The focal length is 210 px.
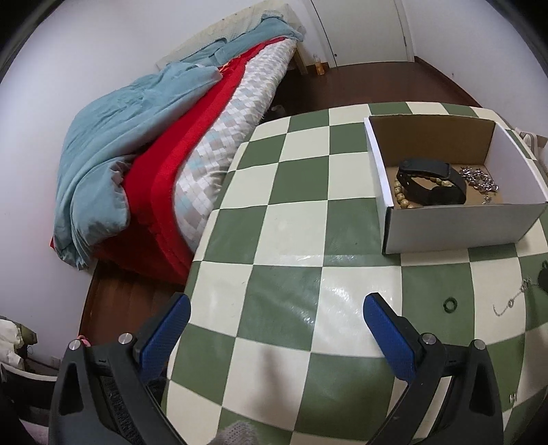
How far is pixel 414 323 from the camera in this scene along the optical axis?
5.20 inches

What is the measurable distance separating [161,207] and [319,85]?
1.661m

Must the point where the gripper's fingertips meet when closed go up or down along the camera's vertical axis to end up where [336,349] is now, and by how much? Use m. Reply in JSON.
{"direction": "down", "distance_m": 0.061}

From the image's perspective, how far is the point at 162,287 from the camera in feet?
2.858

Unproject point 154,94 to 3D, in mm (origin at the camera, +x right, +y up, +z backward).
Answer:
(-434, 497, -543)

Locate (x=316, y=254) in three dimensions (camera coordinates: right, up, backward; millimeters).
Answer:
(40, -21, -201)

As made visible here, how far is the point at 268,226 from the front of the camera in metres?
0.242

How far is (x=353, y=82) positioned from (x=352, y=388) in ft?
5.917

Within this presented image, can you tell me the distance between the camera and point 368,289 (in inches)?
6.45

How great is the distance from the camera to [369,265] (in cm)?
17.4

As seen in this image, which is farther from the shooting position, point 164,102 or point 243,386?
point 164,102

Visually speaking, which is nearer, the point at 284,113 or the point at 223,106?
the point at 223,106

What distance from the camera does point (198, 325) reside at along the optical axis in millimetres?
206

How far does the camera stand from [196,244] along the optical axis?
14.24 inches

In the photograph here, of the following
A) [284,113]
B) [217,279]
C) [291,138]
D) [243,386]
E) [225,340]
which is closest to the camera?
[243,386]

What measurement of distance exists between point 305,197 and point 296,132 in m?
0.152

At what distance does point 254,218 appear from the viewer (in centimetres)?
25.6

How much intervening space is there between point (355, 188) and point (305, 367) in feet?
0.623

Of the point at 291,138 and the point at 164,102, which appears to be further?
the point at 164,102

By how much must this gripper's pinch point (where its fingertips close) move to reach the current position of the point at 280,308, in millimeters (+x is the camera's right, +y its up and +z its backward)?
(5, -35, -55)

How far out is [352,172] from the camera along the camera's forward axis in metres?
0.236

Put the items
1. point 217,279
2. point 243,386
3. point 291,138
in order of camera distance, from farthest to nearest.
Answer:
point 291,138 → point 217,279 → point 243,386

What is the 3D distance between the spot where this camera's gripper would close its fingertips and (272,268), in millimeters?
81

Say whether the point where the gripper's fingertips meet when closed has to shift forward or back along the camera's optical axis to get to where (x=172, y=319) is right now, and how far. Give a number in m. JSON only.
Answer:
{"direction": "back", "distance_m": 0.046}

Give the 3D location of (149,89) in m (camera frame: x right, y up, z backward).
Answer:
(-0.512, 0.585, -0.592)

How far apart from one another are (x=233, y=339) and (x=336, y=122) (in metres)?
0.339

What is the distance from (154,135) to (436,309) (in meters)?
0.679
